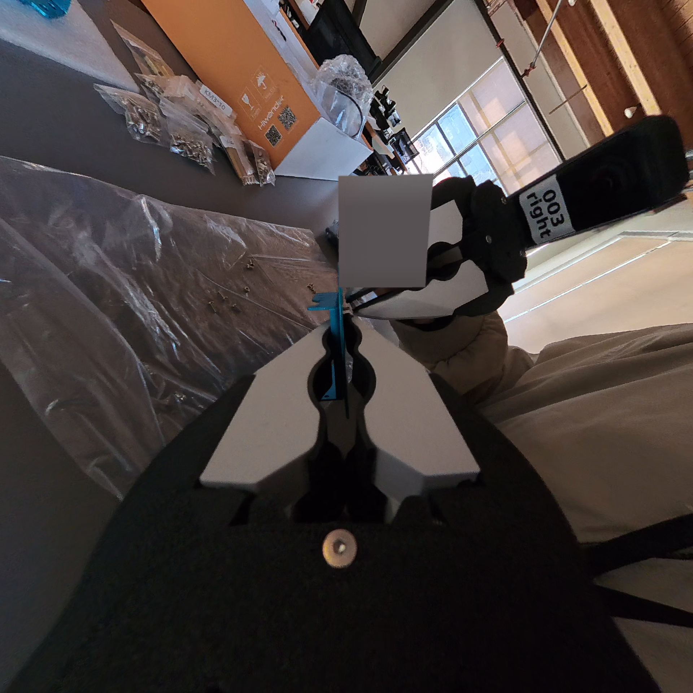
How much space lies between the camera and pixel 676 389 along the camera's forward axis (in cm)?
21.4

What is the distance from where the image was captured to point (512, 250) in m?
0.207

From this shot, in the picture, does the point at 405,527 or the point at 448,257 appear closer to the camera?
the point at 405,527

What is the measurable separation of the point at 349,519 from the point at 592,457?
0.594 ft

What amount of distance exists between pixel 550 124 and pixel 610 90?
2.958 feet

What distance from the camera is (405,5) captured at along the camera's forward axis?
15.703 ft

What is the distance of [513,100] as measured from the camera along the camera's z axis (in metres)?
4.835

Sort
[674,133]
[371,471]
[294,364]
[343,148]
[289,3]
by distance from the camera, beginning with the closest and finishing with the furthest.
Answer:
[371,471]
[294,364]
[674,133]
[343,148]
[289,3]

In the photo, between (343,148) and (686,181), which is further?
(343,148)

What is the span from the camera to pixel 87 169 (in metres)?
0.163

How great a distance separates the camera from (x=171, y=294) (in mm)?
167

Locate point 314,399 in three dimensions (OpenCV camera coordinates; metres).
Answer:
(-0.010, 0.016, 0.088)

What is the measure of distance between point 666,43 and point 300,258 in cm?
520.9

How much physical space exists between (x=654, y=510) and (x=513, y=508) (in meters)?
0.205

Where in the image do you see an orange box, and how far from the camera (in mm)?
(240, 75), 309 mm

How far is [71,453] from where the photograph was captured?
0.342 ft

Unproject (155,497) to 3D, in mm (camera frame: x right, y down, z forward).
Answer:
(-40, 31, 61)

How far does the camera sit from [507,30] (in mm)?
4516
